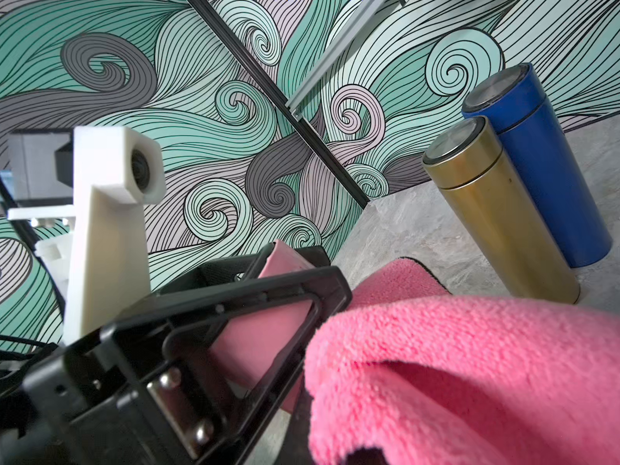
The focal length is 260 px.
(1) please estimate depth for the thermos at (510, 221)
Solution: 23.7 centimetres
(2) how far apart the cloth at (488, 362) and the spot at (561, 26)
Solution: 60.0 centimetres
(3) I'd like to know which is nearer the camera: the spot at (536, 149) or the cloth at (488, 362).
Solution: the cloth at (488, 362)
(4) closer to camera: the spot at (79, 339) or the spot at (601, 90)?
Solution: the spot at (79, 339)
